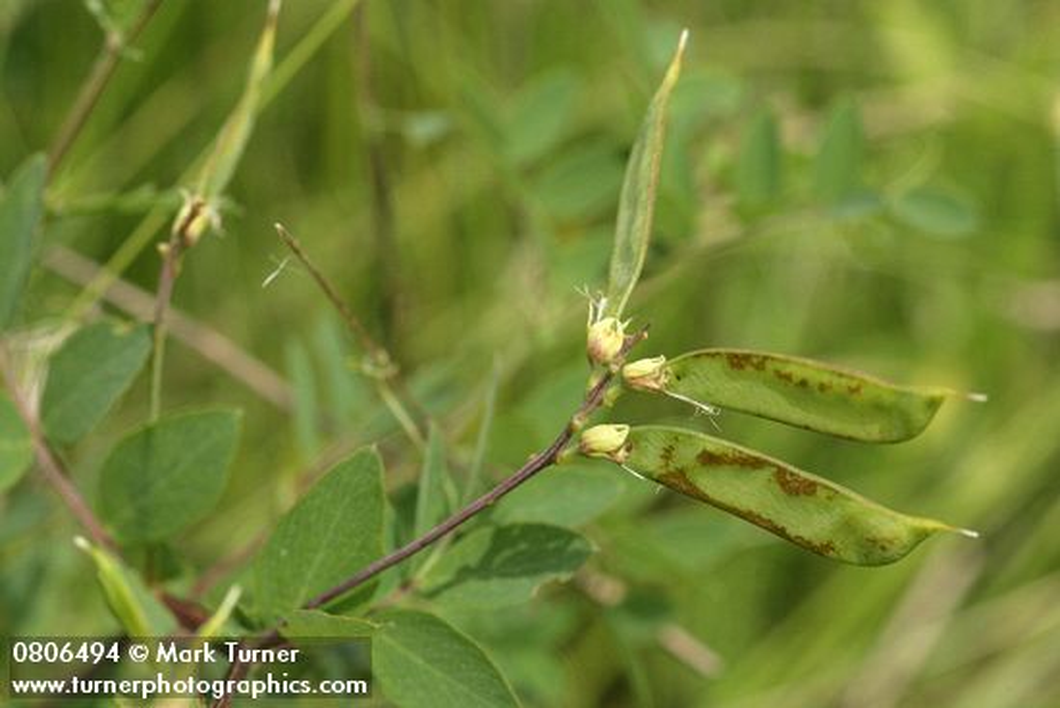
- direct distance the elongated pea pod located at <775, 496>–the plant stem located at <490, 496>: 3.3 centimeters
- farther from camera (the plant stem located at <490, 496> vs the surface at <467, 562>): the surface at <467, 562>
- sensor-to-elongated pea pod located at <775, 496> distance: 22.4 centimeters
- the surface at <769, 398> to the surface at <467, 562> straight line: 6.2 centimeters
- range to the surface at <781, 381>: 22.1 centimeters
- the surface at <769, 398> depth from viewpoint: 22.3 centimeters
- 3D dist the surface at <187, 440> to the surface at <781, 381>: 9.8 centimeters
